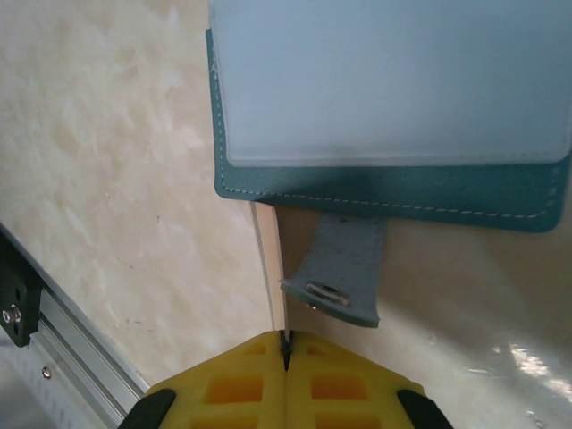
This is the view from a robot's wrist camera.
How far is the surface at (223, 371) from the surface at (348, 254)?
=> approx 5.1 cm
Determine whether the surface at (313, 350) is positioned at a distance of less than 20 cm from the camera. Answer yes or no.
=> yes
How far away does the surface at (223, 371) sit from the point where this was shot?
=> About 7.0 cm from the camera.
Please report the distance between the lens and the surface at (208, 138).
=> Close to 13.7 cm.
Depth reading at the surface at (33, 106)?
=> Maybe 20.1 cm.
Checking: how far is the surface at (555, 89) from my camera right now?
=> Roughly 7.8 cm.
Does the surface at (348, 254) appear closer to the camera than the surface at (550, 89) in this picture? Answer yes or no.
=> no
